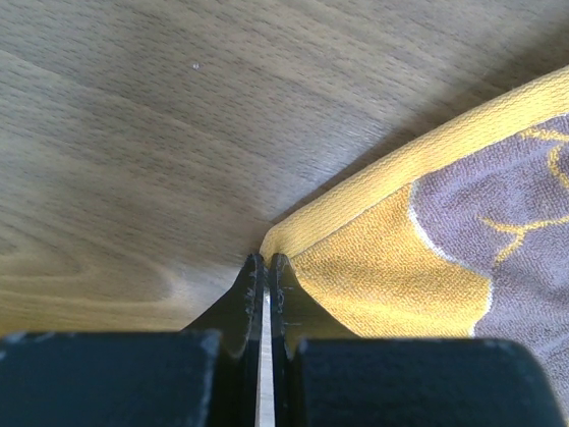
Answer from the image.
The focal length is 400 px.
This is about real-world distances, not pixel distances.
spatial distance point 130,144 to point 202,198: 1.2 inches
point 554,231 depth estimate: 6.3 inches
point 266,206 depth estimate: 5.7 inches
